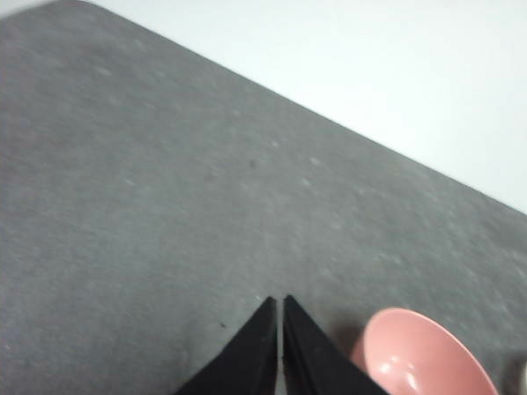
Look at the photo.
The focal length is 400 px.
From the end effector's own viewpoint, up or down to point at the bowl seen at (406, 352)? down
Looking at the image, how far left or right of the fingertips is the bowl seen at (406, 352), in centimeters? Positive means right. 10.2
What advance is still needed to bring the fingertips level with the bowl seen at (406, 352), in centimeters? 16.3
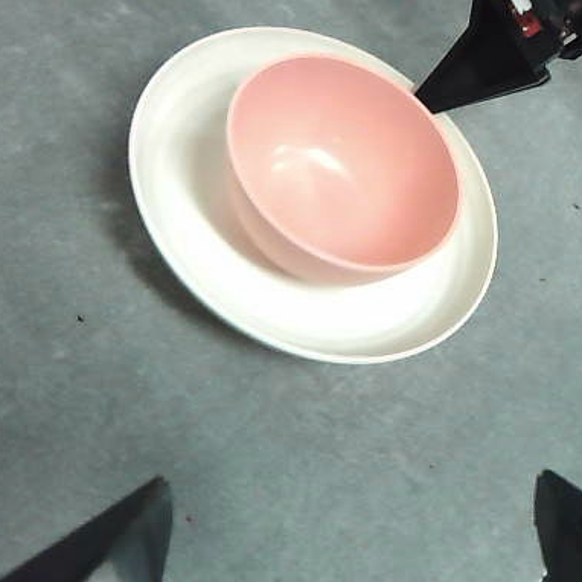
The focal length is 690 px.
Looking at the image, how far left or right of the fingertips is the white plate seen at (393, 319), in centimeters? Count right as positive. 2.1
What advance is still needed to bring the fingertips level with the bowl seen at (346, 179), in centimeters? 33.1
